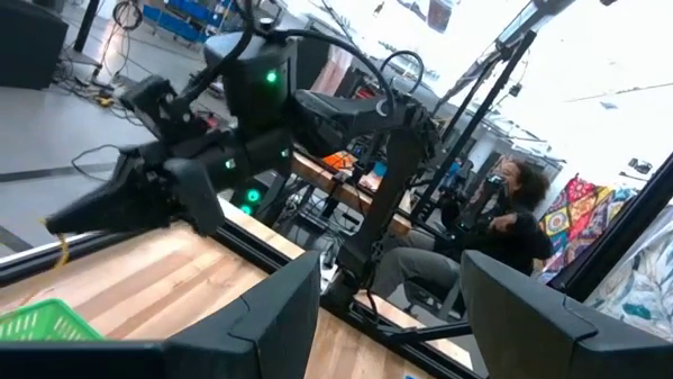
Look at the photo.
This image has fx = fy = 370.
fingertips to the green basket at (x=46, y=321):
44 cm
